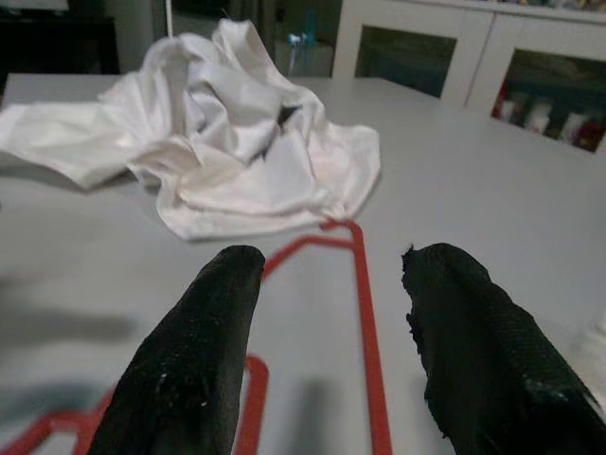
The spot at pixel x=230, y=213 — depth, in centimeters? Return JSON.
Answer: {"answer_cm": 29.5}
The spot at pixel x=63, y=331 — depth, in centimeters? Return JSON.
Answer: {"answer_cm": 18.3}
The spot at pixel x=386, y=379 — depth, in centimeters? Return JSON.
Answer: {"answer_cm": 18.0}
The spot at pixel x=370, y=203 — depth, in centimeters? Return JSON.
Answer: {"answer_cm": 34.1}
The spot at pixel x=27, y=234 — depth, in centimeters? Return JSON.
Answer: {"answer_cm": 24.4}
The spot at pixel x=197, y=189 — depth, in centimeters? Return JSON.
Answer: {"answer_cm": 30.7}
